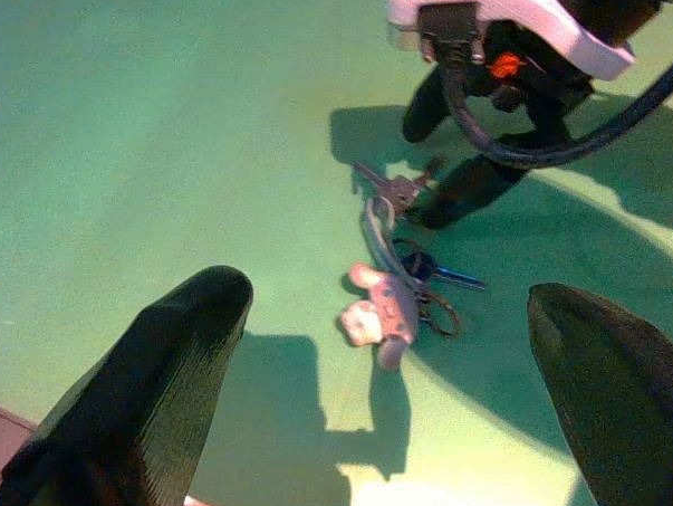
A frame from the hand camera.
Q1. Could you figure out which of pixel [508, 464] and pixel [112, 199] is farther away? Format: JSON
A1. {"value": "pixel [112, 199]"}

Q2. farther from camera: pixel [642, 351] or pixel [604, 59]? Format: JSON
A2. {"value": "pixel [604, 59]"}

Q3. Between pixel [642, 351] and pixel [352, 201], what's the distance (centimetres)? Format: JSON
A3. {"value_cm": 20.8}

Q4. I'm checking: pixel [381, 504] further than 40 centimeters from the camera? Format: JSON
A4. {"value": false}

